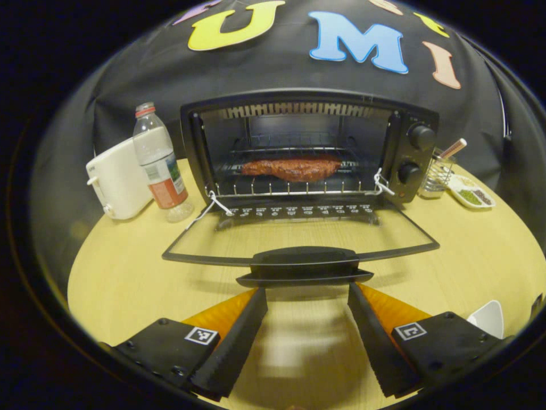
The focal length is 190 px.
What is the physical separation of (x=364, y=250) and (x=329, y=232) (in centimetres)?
5.6

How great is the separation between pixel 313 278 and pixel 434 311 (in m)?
0.155

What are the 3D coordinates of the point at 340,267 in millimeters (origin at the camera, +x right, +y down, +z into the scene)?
(47, 51, 117)

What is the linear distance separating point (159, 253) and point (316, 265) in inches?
9.59

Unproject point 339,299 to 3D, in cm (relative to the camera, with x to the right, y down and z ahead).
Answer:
(6.3, 10.8, 15.0)

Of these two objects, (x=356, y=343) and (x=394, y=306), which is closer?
(x=394, y=306)

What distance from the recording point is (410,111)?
0.145 meters

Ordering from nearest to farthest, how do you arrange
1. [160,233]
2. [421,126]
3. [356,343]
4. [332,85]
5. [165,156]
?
[356,343]
[421,126]
[165,156]
[160,233]
[332,85]

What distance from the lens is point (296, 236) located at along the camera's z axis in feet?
0.782

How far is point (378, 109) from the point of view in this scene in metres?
0.159

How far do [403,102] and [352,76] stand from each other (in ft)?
1.235

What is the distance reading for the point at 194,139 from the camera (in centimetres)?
21.2

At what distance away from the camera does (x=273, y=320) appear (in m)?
0.141

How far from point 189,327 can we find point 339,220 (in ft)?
0.784

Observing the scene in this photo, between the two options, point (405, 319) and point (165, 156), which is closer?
point (405, 319)

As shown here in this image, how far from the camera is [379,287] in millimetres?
151

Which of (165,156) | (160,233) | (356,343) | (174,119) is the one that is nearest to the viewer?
(356,343)

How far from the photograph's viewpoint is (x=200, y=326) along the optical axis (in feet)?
0.253

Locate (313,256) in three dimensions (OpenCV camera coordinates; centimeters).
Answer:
(2.8, 4.2, 12.4)

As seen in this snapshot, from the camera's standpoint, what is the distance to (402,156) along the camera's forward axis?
0.185m

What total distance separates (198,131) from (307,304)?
259mm

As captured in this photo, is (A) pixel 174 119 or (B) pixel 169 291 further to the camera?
(A) pixel 174 119

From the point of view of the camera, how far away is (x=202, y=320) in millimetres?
83
